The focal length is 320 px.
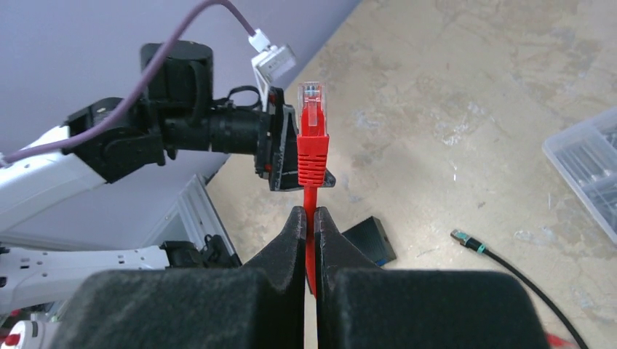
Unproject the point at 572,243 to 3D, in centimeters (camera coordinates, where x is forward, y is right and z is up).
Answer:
(35.4, 29.3, -7.3)

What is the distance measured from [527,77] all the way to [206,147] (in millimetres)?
444

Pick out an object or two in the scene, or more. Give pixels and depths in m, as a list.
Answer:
- switch (372, 238): 0.458 m

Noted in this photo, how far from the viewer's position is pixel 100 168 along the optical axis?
320 mm

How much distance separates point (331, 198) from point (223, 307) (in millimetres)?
527

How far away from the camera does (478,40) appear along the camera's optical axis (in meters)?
0.500

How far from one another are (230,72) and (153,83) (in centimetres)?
39.3

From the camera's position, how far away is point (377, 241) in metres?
0.453

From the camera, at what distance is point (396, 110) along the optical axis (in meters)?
0.541

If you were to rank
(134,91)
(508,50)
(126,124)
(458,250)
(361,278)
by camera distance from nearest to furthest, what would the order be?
(361,278) < (134,91) < (126,124) < (458,250) < (508,50)

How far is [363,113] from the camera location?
0.577 m

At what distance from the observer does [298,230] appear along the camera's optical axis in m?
0.109

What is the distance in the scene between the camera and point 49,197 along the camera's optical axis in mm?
319

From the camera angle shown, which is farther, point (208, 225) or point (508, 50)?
point (208, 225)

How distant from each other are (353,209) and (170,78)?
0.333 meters

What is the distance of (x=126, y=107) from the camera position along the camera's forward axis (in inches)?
11.19

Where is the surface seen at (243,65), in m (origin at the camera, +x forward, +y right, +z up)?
(0.681, -0.154, 0.246)

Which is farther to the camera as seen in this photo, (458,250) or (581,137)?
(458,250)
